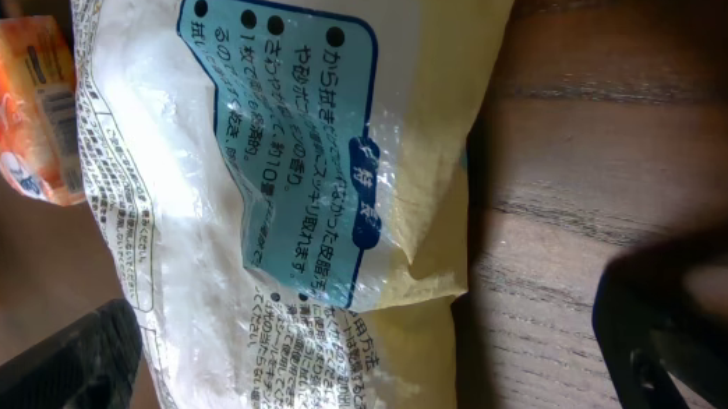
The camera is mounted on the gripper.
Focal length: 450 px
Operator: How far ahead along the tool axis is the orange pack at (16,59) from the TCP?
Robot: In the gripper's forward direction, the gap from the tips to the orange pack at (16,59) measures 9.5 centimeters.
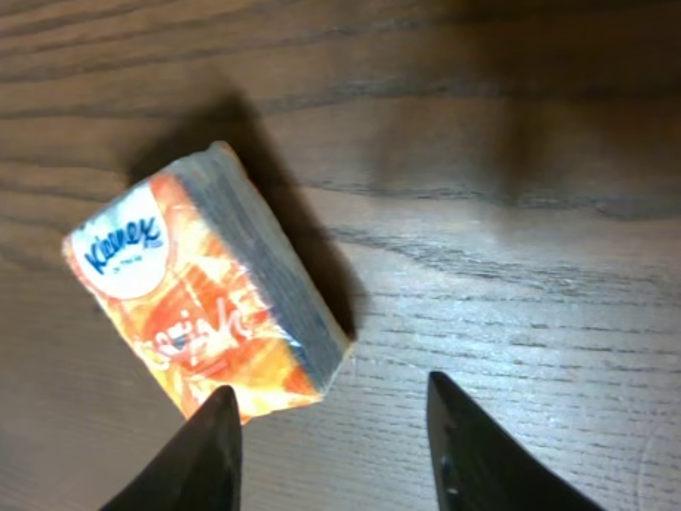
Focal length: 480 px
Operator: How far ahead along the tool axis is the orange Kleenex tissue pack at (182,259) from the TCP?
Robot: In the gripper's forward direction, the gap from the tips to the orange Kleenex tissue pack at (182,259) measures 3.6 centimeters.
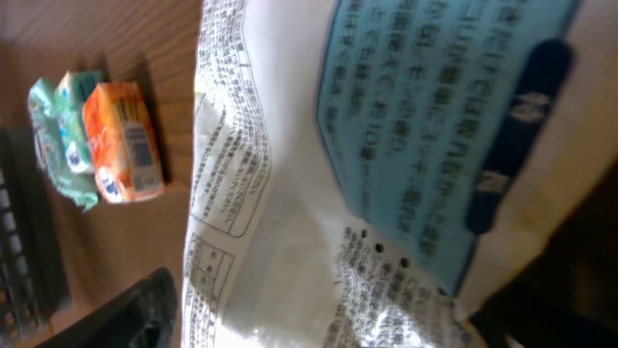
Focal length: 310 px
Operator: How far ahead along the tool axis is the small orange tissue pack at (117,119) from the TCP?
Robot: In the gripper's forward direction, the gap from the tips to the small orange tissue pack at (117,119) measures 11.1 centimeters.
